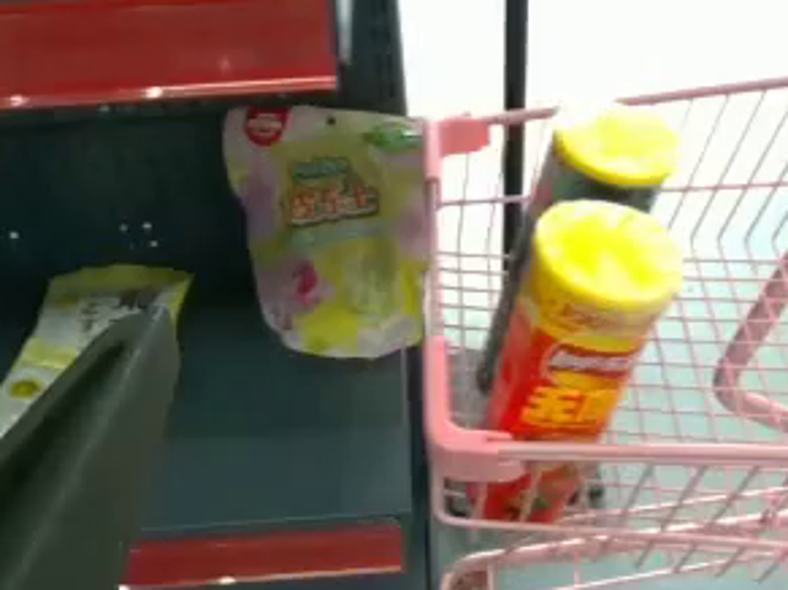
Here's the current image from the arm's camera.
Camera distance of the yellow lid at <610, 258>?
402 millimetres
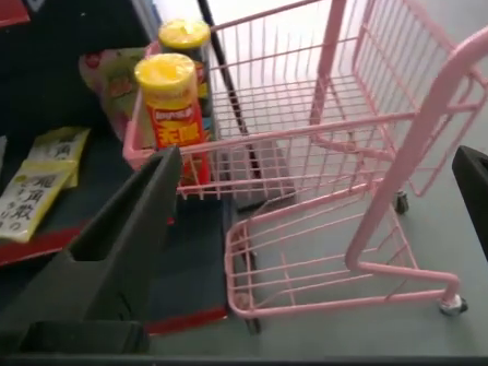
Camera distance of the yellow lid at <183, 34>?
485 millimetres
